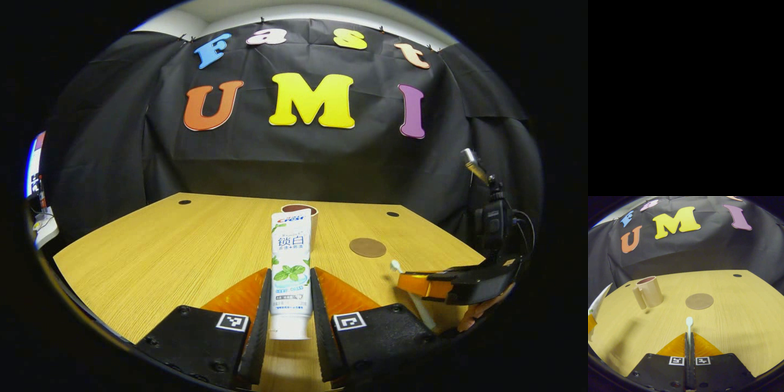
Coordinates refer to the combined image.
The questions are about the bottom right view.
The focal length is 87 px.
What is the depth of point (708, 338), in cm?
16.2
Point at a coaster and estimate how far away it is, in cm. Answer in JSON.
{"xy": [700, 301], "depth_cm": 28.9}
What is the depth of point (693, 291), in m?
0.356
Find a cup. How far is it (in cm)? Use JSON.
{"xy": [648, 291], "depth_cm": 26.1}
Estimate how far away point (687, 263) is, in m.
0.607
